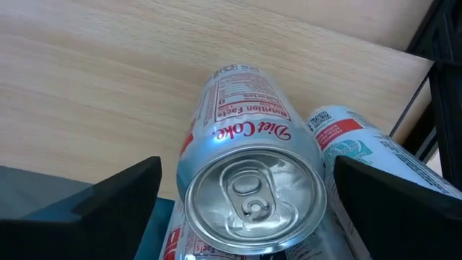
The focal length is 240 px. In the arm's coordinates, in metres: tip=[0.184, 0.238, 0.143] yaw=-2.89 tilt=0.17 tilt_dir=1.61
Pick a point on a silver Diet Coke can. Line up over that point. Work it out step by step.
Silver Diet Coke can: pixel (253, 181)
Where the gripper would land: (251, 169)
Offset right in the image: about -0.001 m
Offset up in the image: about 0.009 m, ignoring height (the point only appears below the landing spot because of the viewpoint)
Image right, in the arm's axes = (cos(yaw), sin(yaw)) = (cos(-2.89), sin(-2.89)) = (-0.969, -0.249)
Image up, in the arm's axes = (-sin(yaw), cos(yaw)) = (0.249, -0.969)
Move = offset right * image right + offset up * image up = -0.001 * (-0.969, -0.249) + 0.009 * (0.249, -0.969) = (0.003, -0.008) m
Target = tip + move = (0.184, 0.238) + (0.003, -0.008) = (0.187, 0.230) m
Distance to move = sqrt(0.003^2 + (-0.008)^2) = 0.009 m
Already lined up (within 0.02 m)? 0.009 < 0.02, so yes
